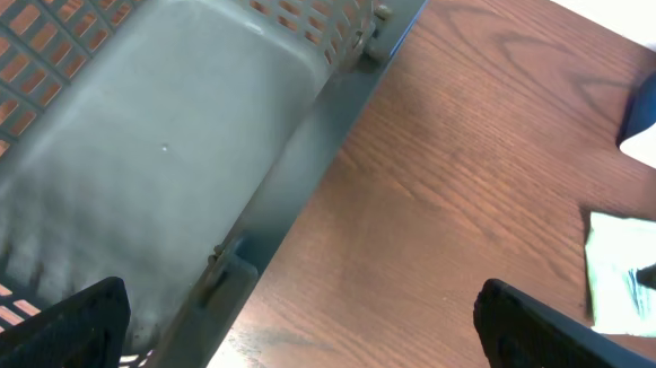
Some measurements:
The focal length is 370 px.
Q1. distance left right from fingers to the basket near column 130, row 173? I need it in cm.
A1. The left/right gap between the gripper fingers and the basket near column 130, row 173 measures 18.2cm left.

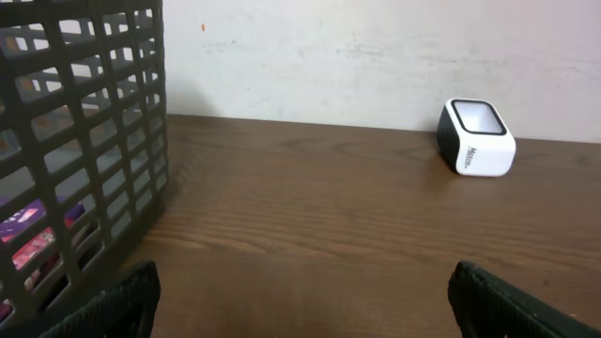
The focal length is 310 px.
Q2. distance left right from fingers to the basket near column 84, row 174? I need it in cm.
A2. The left/right gap between the gripper fingers and the basket near column 84, row 174 measures 16.3cm left.

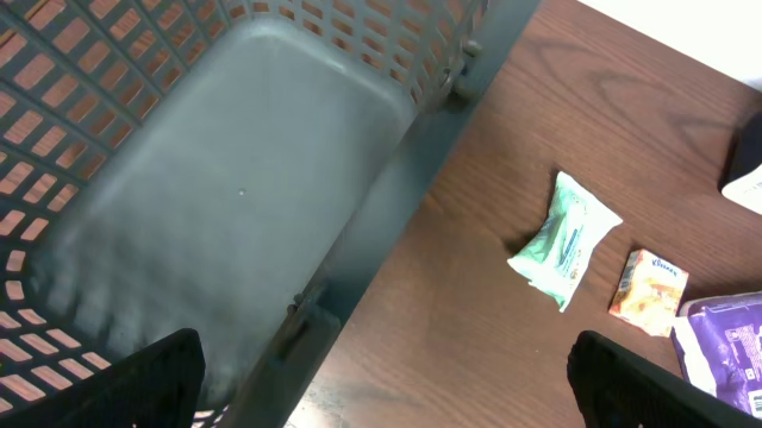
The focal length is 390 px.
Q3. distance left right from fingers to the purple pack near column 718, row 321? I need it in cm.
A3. The left/right gap between the gripper fingers and the purple pack near column 718, row 321 measures 32.3cm right.

